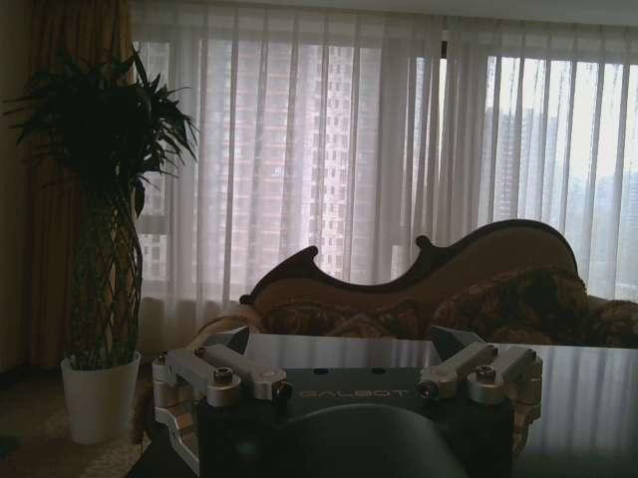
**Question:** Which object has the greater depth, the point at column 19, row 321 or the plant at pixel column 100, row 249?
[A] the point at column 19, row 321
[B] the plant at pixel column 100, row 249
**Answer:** [A]

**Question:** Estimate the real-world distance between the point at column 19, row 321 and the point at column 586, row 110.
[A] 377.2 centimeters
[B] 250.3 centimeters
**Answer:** [A]

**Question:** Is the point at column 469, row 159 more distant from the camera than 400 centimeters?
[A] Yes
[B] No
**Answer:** [B]

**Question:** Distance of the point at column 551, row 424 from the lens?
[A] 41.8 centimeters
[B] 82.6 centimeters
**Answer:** [A]

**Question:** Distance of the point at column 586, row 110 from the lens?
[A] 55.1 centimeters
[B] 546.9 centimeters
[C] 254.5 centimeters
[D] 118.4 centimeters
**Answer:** [C]

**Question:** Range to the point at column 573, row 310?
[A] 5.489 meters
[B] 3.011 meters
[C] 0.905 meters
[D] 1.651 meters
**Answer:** [D]

